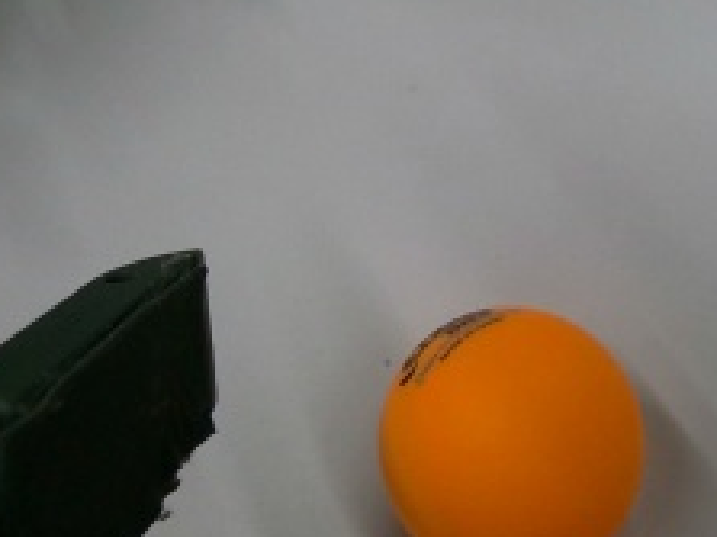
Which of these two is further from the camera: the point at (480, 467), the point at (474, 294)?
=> The point at (474, 294)
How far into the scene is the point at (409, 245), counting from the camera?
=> About 151 mm
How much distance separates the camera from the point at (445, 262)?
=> About 147 mm
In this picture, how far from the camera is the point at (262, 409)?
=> About 140 mm
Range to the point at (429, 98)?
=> About 171 mm
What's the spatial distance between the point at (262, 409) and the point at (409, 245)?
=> About 44 mm
